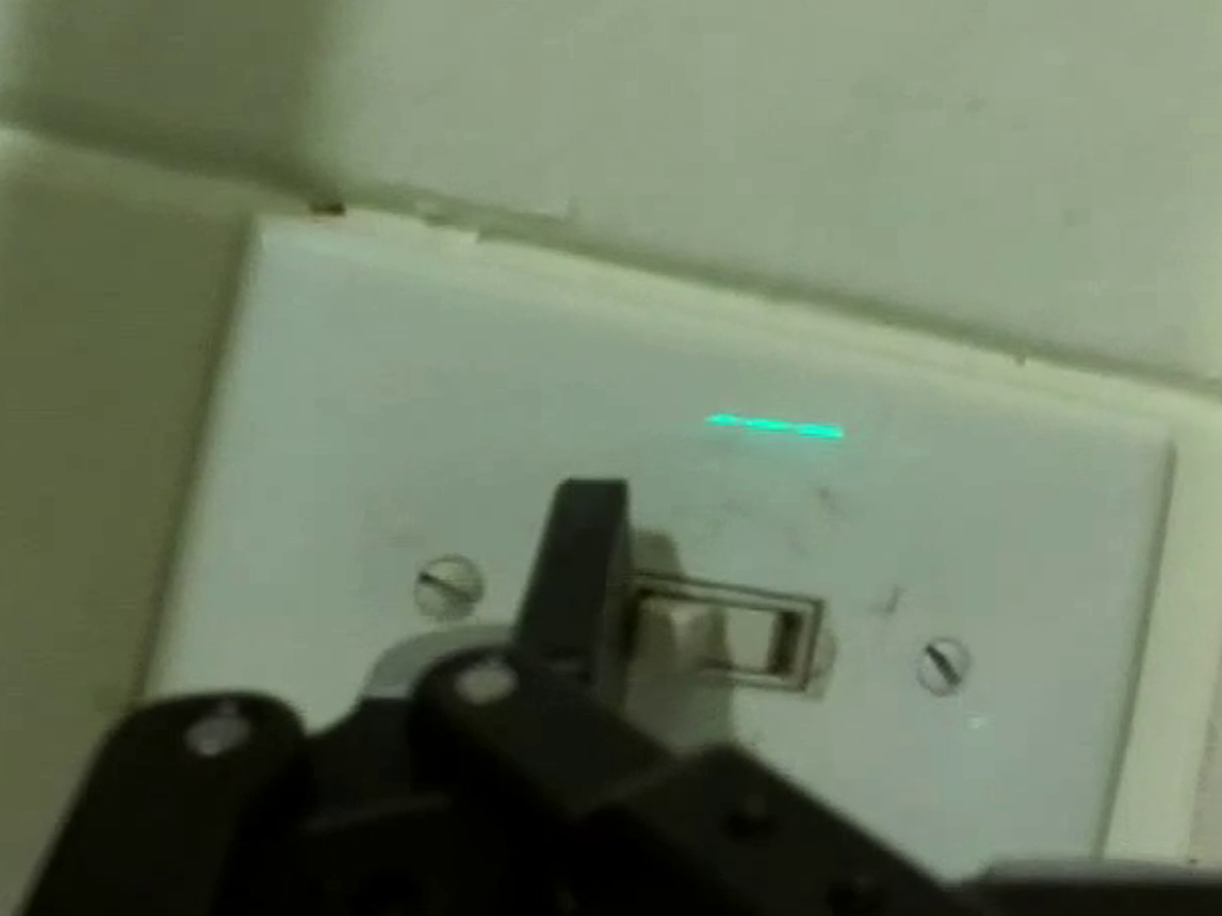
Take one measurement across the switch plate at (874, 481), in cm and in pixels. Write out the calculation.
Actual span ≈ 11.6 cm
Edges: (206, 438), (1140, 653)
Span in pixels = √((1140 - 206)² + (653 - 438)²) = 958 px
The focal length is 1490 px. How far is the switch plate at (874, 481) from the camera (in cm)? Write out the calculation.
Distance = focal length × actual span / span in pixels = 1490 × 11.6 / 958 = 18.0 cm
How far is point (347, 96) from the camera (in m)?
0.16
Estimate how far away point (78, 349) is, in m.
0.15
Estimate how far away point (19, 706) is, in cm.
14.8
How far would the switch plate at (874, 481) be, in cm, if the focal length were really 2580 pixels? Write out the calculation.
Distance = focal length × actual span / span in pixels = 2580 × 11.6 / 958 = 31.2 cm
